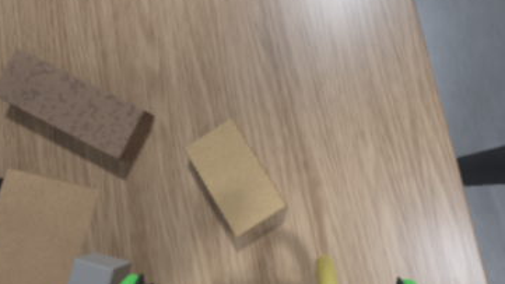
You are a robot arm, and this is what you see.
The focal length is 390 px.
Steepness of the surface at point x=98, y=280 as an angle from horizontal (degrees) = 0
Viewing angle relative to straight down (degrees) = 11
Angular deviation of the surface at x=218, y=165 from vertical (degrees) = 90
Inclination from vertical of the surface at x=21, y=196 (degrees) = 65
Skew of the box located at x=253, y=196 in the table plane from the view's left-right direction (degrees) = 58
